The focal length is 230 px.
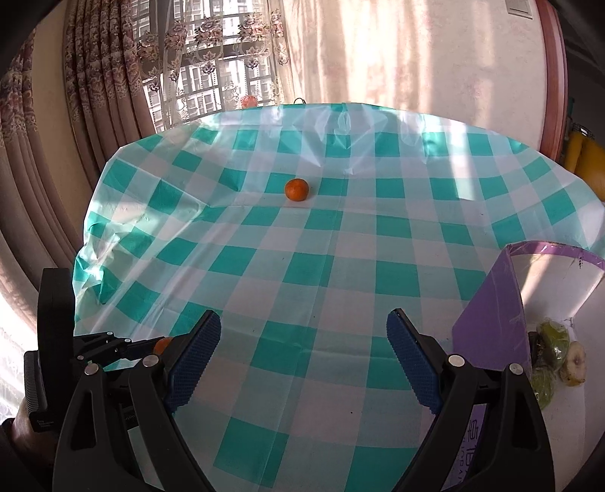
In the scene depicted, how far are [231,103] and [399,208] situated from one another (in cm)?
124.2

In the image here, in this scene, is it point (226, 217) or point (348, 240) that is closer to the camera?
point (348, 240)

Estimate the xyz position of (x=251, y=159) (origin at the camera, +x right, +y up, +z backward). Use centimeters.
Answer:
(-12.1, 21.0, -49.9)

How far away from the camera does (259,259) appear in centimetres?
32.1

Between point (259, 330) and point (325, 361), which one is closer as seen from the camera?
point (325, 361)

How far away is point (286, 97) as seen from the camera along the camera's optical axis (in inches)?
43.06

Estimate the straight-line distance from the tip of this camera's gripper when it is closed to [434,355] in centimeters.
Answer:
7.5

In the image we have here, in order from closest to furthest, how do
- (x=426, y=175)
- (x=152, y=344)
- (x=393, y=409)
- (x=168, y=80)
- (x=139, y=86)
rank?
(x=393, y=409) → (x=152, y=344) → (x=426, y=175) → (x=139, y=86) → (x=168, y=80)

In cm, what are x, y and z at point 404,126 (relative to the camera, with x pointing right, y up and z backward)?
(21.7, 26.8, -41.8)

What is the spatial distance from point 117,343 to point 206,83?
128.3 centimetres

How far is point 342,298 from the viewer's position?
258mm

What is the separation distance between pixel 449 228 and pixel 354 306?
0.231 m

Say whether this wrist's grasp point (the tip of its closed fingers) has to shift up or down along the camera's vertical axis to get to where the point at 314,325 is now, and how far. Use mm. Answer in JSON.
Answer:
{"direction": "down", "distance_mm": 40}

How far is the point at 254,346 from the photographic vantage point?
220 mm

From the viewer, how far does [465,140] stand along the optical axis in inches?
14.67

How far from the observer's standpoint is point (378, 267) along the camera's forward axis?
28.9 cm

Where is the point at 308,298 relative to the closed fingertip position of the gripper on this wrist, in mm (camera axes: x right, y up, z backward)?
(4, -17, -133)

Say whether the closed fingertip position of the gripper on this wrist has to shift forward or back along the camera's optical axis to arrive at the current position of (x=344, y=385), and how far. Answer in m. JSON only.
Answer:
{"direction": "forward", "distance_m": 0.054}

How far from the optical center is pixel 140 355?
179 mm

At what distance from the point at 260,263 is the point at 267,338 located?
11.6 cm

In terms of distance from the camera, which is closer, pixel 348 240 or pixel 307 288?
pixel 307 288

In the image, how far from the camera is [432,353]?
2.84 inches

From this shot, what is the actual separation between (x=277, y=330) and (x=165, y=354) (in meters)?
0.169

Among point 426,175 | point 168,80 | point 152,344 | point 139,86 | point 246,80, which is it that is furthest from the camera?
point 246,80

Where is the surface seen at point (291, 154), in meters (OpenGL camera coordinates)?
(-0.029, 0.217, -0.494)

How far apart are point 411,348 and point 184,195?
1.499ft

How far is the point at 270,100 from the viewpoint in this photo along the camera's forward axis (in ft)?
3.839
